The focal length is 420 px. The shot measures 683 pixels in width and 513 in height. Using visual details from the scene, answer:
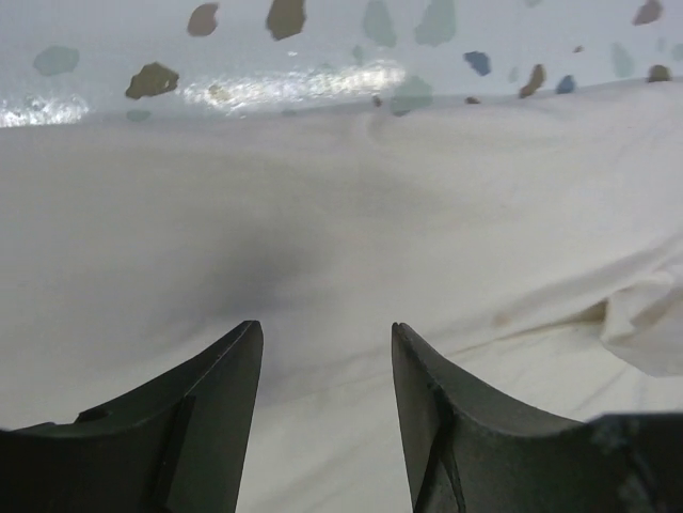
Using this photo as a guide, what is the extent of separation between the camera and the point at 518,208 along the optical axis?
0.739 feet

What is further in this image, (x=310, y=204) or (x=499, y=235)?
(x=499, y=235)

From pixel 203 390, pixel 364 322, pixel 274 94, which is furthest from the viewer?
pixel 364 322

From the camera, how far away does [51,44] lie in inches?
5.41

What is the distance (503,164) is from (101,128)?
18.1 cm

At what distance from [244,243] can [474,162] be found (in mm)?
119

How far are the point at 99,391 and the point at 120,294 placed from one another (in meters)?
0.044

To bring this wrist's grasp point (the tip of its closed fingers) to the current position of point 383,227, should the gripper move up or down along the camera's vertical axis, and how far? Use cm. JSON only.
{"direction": "up", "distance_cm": 4.0}

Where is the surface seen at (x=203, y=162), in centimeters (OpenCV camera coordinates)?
(-5.7, -3.8, 16.4)

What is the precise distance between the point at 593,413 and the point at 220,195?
30.2cm

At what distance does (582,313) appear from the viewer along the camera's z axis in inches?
10.53

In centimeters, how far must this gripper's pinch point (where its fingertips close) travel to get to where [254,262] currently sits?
5.3

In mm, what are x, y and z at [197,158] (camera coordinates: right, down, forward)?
(-59, -40, 163)

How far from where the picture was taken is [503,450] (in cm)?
4.6

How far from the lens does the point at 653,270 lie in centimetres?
28.2

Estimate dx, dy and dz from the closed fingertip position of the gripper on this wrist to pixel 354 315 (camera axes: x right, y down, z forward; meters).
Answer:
(0.011, 0.003, 0.060)

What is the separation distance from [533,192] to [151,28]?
0.636 ft

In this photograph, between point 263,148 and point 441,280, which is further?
point 441,280

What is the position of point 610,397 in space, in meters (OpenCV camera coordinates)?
(0.195, 0.102, 0.305)

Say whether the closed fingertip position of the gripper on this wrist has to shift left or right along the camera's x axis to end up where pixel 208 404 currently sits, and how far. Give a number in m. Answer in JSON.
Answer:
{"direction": "left", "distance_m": 0.022}

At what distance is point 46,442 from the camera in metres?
0.042

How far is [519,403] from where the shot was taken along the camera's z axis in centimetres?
8.0

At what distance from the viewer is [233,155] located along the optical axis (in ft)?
0.549

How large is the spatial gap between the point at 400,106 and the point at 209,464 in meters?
0.158

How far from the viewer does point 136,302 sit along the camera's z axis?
0.555 ft

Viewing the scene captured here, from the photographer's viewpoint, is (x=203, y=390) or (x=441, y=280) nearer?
(x=203, y=390)

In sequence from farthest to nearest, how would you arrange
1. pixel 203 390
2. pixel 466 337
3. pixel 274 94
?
pixel 466 337
pixel 274 94
pixel 203 390
